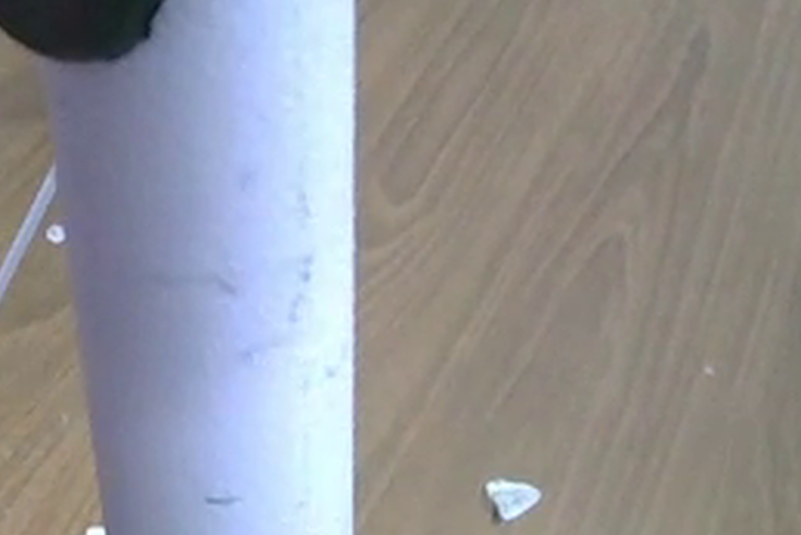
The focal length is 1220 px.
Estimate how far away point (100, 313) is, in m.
0.060
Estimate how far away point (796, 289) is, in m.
0.443
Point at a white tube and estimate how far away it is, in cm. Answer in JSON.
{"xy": [202, 149], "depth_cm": 5.3}
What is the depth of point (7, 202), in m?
0.339
